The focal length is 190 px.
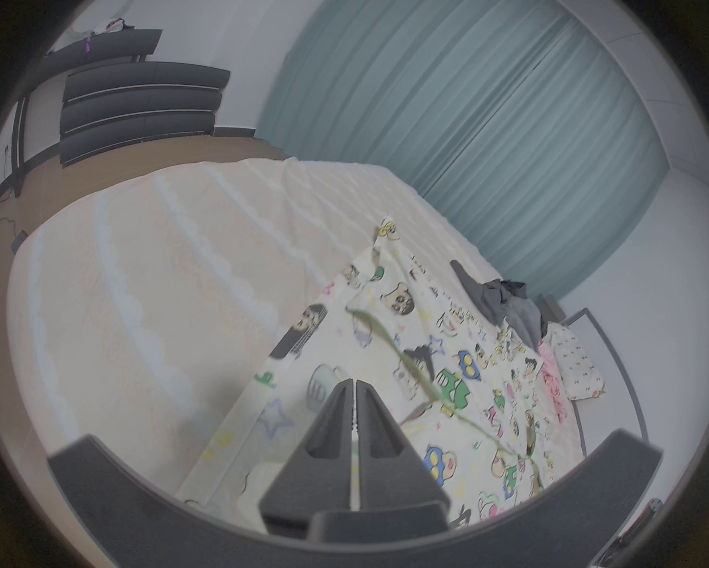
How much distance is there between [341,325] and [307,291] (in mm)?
45

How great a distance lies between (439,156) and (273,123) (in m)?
1.503

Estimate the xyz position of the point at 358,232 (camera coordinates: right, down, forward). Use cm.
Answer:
(0.7, -8.6, 31.4)

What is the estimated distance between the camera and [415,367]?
0.565ft

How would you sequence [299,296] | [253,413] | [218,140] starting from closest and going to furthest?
[253,413], [299,296], [218,140]

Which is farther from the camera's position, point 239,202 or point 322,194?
point 322,194

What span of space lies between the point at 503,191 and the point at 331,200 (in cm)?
148.0

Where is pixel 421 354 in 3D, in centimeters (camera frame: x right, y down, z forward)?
(6.9, 7.3, 18.4)

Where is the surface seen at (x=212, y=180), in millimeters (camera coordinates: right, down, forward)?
(-189, -139, 200)

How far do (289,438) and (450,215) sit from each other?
5.308 ft

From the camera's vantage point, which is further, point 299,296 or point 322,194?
point 322,194

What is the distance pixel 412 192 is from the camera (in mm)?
994

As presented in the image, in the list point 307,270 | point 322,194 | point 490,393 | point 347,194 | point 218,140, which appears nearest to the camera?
point 307,270

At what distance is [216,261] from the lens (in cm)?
14.1

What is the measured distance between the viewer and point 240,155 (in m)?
1.165

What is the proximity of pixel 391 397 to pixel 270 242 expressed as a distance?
19.1cm

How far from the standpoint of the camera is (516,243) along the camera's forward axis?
1260 millimetres

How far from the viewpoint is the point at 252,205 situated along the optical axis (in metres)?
0.212

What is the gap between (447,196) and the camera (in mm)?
1290

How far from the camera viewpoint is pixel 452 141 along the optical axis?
1072 millimetres

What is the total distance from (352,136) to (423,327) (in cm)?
162.8

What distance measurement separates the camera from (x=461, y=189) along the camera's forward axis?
4.016 ft

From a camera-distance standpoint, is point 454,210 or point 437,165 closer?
point 437,165
